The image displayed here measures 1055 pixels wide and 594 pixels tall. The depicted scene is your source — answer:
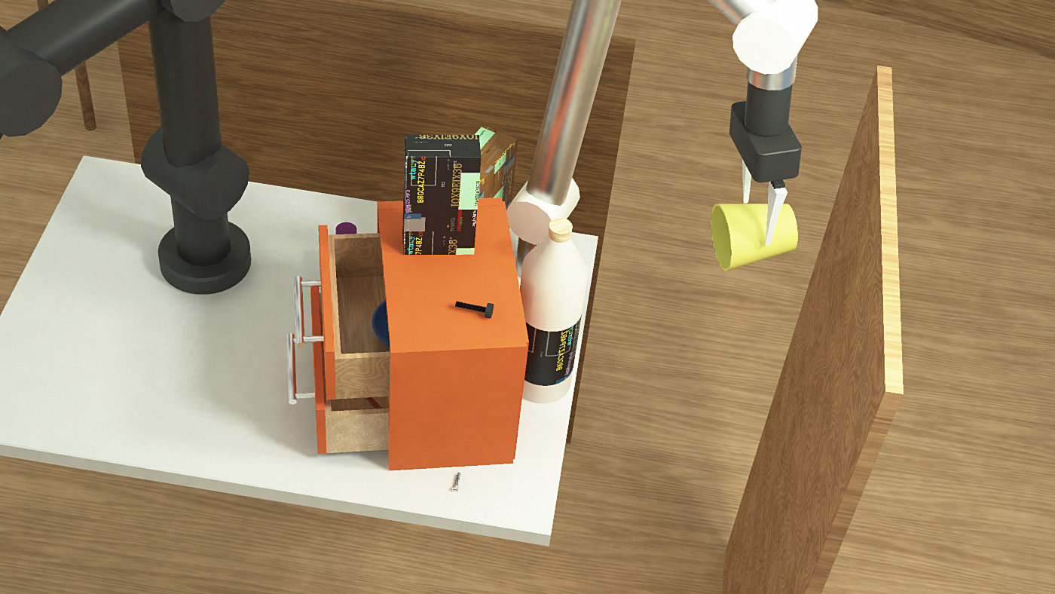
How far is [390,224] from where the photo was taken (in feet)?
6.636

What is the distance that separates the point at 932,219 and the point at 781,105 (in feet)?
6.377

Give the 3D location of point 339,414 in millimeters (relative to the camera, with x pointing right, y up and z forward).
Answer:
(-247, -154, 1988)

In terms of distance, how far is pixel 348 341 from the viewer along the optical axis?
2.024m

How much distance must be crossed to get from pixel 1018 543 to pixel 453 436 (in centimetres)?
153.7

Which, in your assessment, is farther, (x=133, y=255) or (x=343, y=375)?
(x=133, y=255)

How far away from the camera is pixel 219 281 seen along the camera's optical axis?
2224 millimetres

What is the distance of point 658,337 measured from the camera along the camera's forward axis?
3.355 metres

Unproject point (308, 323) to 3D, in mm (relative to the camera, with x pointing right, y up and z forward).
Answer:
(-321, -39, 2216)

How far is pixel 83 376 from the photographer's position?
6.947 ft

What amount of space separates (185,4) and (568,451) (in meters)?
1.516

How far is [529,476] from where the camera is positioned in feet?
6.759

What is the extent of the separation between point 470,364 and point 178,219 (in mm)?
541

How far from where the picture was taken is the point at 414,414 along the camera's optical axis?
1965 mm

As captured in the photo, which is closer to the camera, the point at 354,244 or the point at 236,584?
the point at 354,244

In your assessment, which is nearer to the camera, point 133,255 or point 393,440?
point 393,440

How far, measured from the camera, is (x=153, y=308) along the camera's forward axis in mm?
2213

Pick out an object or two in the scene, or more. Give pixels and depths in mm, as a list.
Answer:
- cup [749,234]: 1985 mm
- box [441,194]: 1910 mm
